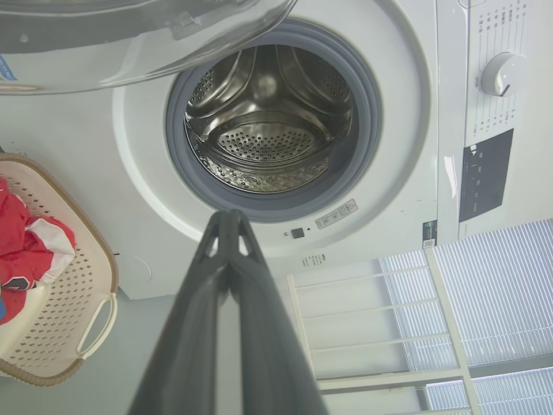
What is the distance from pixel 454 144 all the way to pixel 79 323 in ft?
2.203

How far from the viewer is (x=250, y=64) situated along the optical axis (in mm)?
734

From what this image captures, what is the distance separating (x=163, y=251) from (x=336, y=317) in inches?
68.15

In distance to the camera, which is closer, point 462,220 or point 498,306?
point 462,220

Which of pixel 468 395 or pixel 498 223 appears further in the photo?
pixel 468 395

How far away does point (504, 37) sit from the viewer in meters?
0.390

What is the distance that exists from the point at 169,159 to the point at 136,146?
59 mm

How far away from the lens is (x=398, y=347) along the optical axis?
6.310 ft

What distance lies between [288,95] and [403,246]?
49.2 cm

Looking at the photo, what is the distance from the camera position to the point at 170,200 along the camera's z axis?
20.59 inches

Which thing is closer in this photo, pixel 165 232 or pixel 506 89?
pixel 506 89

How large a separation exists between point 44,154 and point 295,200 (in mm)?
464

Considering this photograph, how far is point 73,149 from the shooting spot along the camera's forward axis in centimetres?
43.8

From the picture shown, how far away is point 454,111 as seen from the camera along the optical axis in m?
0.436

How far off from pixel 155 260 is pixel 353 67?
526 mm

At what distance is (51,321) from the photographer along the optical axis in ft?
1.457

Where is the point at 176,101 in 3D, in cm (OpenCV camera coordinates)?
(-15.6, -16.5, 42.1)

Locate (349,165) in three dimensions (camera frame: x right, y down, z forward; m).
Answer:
(0.121, -0.071, 0.496)

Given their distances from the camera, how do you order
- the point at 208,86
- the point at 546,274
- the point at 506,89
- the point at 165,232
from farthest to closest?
the point at 546,274, the point at 208,86, the point at 165,232, the point at 506,89

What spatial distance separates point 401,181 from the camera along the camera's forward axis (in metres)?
0.506

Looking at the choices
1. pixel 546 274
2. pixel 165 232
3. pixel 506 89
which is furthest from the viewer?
pixel 546 274

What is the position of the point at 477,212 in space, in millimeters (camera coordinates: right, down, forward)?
(366, 10, 558)

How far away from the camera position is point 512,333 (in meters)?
1.880
